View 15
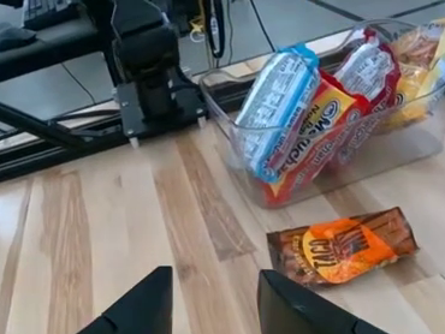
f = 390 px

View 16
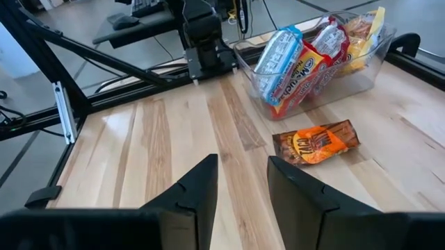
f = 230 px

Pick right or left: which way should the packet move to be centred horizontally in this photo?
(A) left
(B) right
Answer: A
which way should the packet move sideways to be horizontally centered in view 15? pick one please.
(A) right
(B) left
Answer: B
